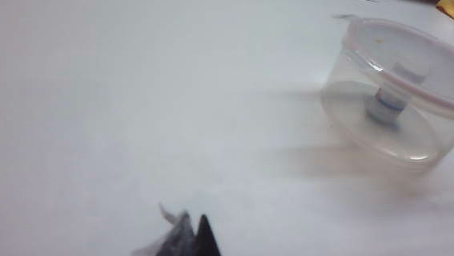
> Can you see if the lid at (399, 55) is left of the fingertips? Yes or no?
No.
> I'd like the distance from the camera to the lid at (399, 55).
Roughly 40.6 centimetres.
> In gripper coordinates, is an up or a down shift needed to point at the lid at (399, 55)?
Down.
